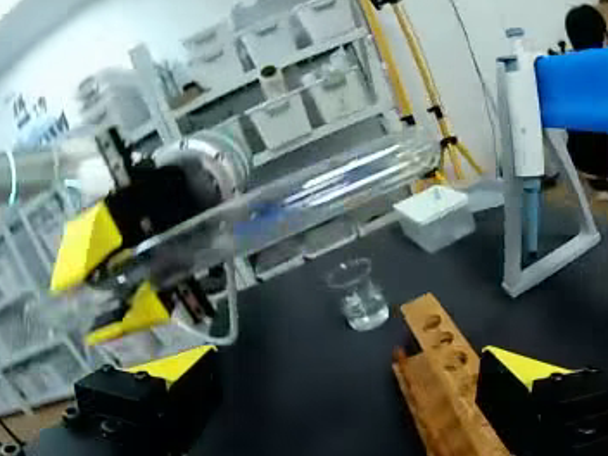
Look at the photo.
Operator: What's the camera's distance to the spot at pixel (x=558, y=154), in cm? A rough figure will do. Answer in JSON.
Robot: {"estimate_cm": 34}
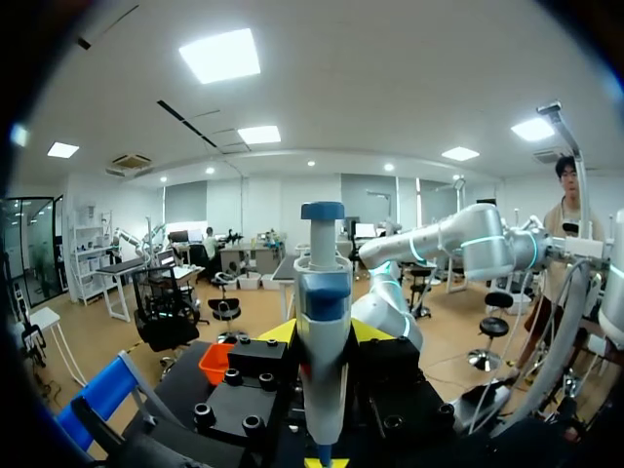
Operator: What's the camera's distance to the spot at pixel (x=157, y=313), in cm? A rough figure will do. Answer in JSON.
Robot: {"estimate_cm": 140}
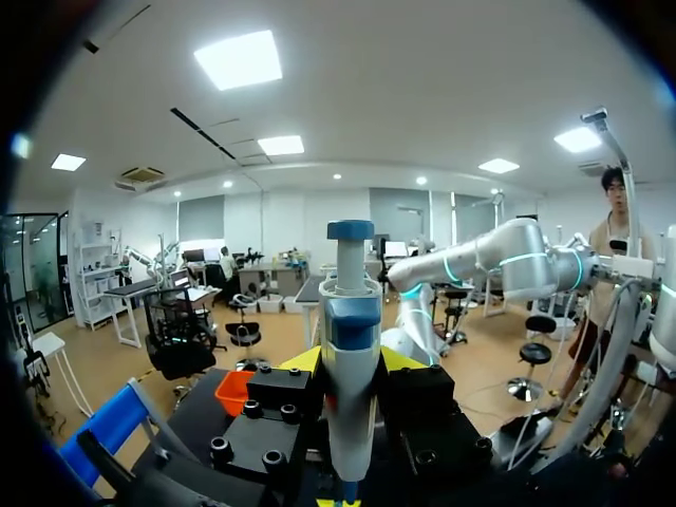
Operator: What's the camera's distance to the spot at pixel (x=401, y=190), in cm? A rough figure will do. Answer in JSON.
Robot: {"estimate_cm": 545}
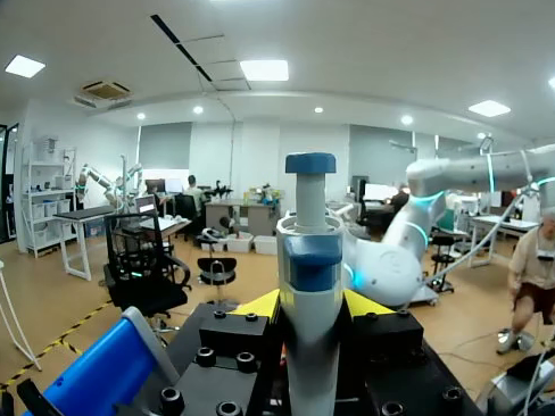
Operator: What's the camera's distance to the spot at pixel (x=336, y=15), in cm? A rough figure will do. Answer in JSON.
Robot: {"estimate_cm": 153}
